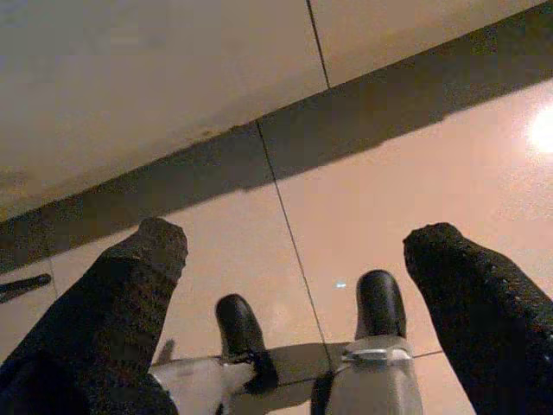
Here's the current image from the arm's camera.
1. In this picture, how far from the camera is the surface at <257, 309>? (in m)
Estimated at 0.652 metres.
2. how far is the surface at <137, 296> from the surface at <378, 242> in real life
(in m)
0.577 metres or so.
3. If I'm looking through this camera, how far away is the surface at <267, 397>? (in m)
Looks like 0.631 metres.
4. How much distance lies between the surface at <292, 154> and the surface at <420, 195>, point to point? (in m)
0.242 metres or so.
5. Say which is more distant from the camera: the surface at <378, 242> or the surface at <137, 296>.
The surface at <378, 242>, I'd say.
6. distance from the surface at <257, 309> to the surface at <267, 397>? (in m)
About 0.159 metres apart.
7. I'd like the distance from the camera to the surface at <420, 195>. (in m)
I'd estimate 0.599 metres.
